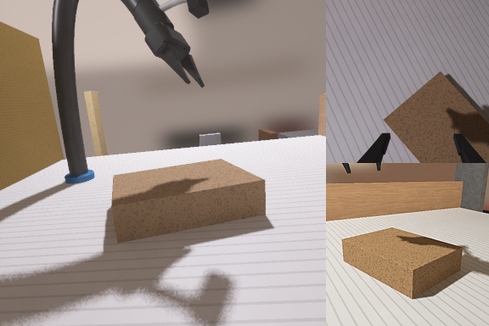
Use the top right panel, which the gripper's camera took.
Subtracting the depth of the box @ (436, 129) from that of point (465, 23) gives 0.165 meters.
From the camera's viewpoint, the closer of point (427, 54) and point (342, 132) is point (342, 132).
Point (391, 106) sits 0.357 meters from the camera.
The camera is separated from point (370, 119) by 0.347 meters.
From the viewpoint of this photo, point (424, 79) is 0.381 meters away.
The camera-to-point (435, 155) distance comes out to 0.258 meters.
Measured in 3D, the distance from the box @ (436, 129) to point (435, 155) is 0.056 meters.
